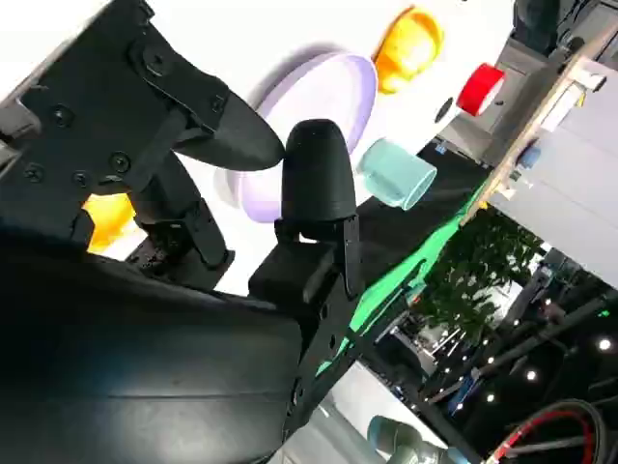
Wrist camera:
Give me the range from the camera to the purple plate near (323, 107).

approx. 38.7 centimetres

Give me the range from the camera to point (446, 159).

approx. 107.3 centimetres

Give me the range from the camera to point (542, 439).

approx. 330.8 centimetres

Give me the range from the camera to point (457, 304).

approx. 329.4 centimetres

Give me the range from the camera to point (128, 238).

approx. 29.5 centimetres

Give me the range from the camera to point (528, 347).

approx. 372.8 centimetres

